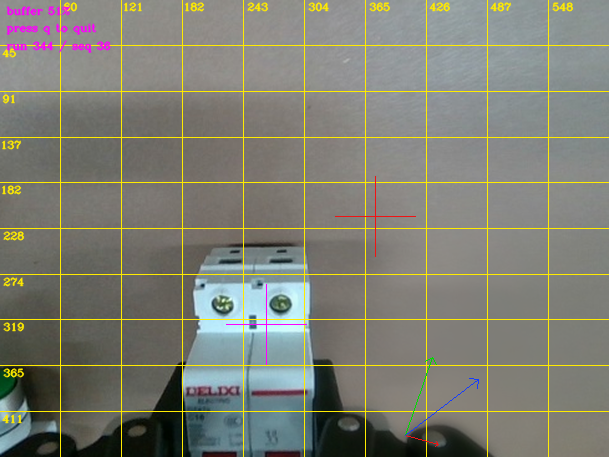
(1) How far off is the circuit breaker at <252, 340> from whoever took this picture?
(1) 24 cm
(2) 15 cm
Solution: 2
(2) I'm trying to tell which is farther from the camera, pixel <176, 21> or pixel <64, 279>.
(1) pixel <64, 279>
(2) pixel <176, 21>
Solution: 1
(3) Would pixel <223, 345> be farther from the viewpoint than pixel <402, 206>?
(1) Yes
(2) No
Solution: 2
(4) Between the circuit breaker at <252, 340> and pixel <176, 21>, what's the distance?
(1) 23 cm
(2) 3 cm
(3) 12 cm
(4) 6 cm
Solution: 3
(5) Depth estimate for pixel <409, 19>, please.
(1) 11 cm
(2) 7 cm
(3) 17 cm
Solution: 3
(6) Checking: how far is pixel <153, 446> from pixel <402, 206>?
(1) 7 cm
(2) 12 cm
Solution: 2
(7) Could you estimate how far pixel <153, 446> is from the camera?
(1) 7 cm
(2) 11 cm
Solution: 2
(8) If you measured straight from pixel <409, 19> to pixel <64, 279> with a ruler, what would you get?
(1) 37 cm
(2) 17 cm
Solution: 2
